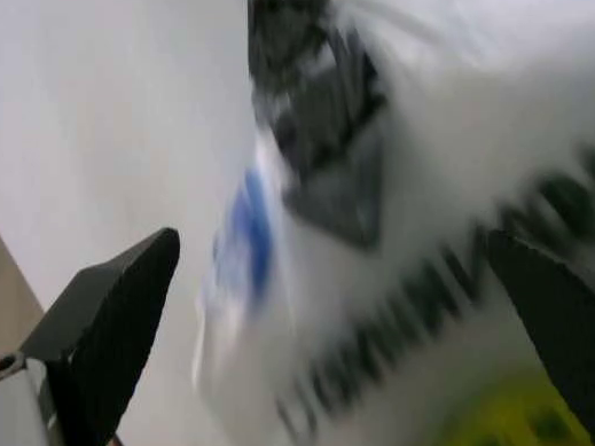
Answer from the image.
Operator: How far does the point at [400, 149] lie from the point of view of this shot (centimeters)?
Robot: Depth: 19.9 centimeters.
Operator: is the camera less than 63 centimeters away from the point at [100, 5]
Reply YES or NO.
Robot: YES.
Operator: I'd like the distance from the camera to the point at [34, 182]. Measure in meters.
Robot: The camera is 0.572 meters from the point at [34, 182].
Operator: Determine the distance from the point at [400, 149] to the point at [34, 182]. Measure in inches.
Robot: Best guess: 23.5 inches.
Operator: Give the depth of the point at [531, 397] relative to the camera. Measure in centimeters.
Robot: It's about 20.2 centimeters away.
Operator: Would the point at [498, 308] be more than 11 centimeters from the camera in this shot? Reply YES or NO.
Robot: YES.
